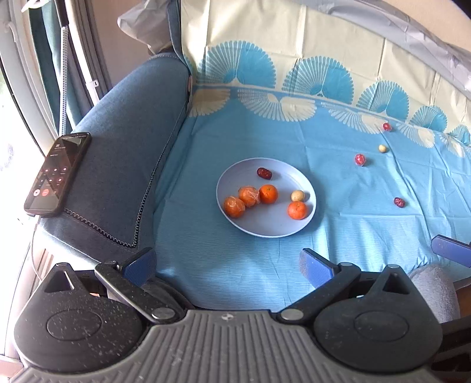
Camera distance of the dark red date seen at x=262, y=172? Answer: About 451mm.
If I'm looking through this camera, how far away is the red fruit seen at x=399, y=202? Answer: 403mm, roughly.
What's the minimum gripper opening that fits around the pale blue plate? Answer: Around 192mm, I'd say.
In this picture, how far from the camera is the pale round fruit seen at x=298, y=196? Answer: About 409mm from the camera.
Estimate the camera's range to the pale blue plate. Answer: 392mm from the camera.
